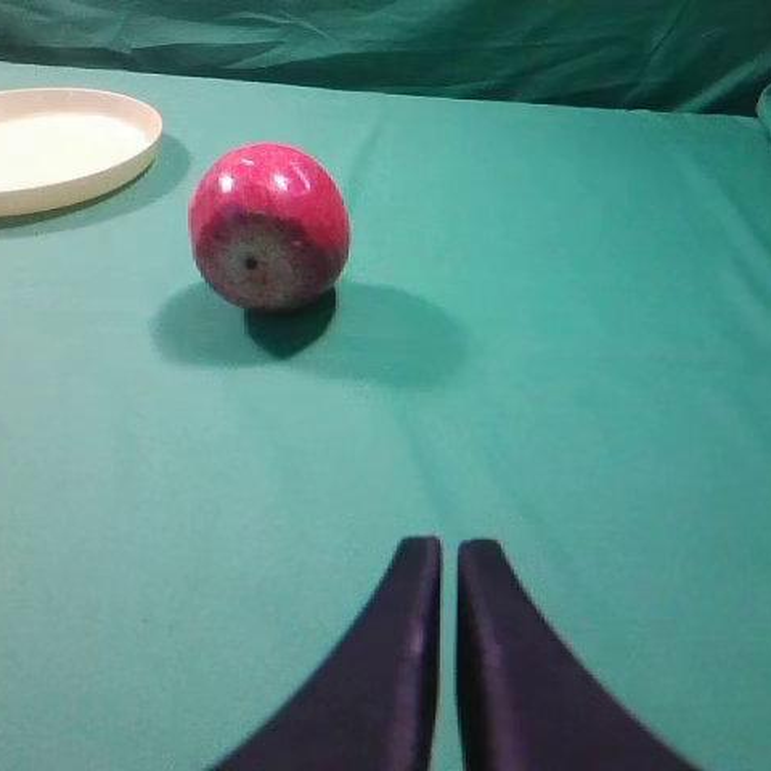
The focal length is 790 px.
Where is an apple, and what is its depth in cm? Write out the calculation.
Location: (267, 225)
Opposite edges: (269, 143), (269, 310)
Size in the image = 310 - 143 = 167 px
Actual size ≈ 8.0 cm
Depth = focal length * actual size / size in the image = 790 * 8.0 / 167 = 37.8 cm
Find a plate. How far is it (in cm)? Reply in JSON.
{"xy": [36, 151], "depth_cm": 55.2}
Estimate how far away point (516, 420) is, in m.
0.35
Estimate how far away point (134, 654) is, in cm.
25.6
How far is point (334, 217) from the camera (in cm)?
38.4
